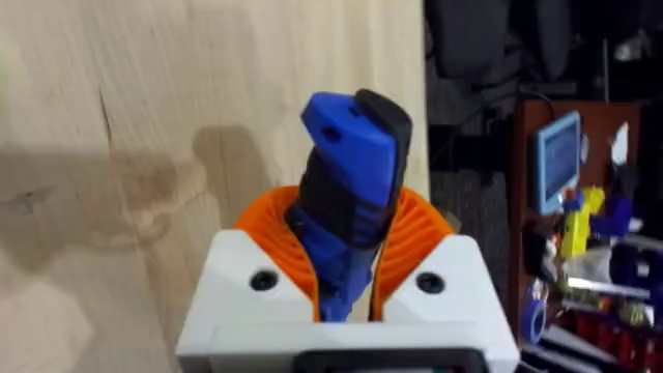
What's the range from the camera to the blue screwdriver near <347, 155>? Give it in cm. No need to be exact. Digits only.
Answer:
13
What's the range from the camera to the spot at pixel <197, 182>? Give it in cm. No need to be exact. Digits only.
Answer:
20
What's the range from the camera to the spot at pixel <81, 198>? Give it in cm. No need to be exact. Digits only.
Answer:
16
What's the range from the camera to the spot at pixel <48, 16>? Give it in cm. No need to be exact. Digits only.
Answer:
14
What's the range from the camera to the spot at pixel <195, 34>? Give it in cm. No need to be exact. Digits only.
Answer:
18
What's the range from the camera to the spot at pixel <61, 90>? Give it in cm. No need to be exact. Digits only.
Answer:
15
